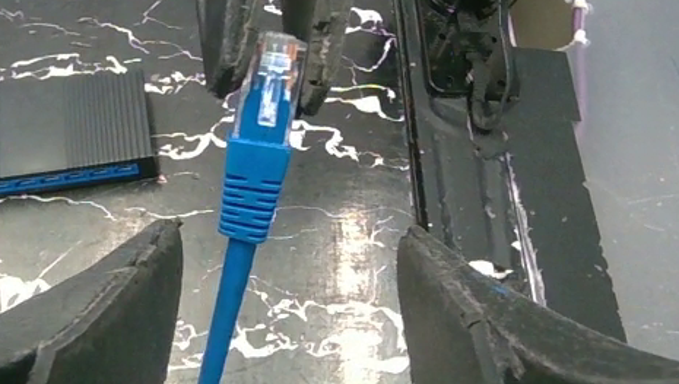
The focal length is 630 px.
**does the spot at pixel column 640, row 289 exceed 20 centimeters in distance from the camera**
Yes.

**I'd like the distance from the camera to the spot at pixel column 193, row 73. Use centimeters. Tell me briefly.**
Looks like 43.4 centimeters.

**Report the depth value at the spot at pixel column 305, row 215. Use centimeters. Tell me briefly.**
Roughly 40.4 centimeters.

